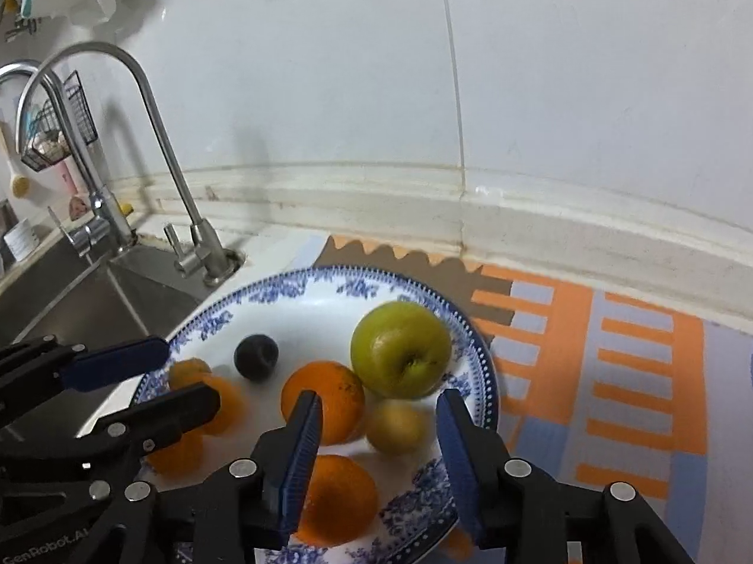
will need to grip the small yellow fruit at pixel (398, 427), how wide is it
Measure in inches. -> 1
